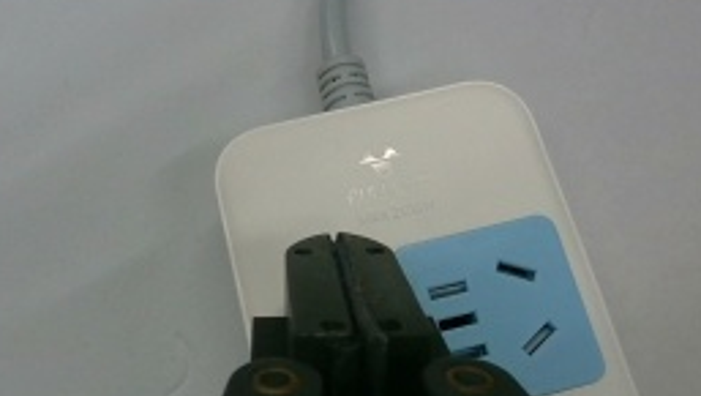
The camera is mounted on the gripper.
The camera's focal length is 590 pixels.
depth at pixel x=593, y=61 (cm) ... 17.7
pixel x=604, y=236 ↔ pixel x=113, y=252 distance (cm) ... 12.6
camera-to-pixel x=604, y=236 distance (cm) ... 15.9
pixel x=639, y=222 distance from lens (cm) ... 16.1
pixel x=25, y=1 ↔ pixel x=61, y=309 distance (cm) ... 9.3
pixel x=72, y=159 → pixel x=593, y=61 length (cm) ... 14.6
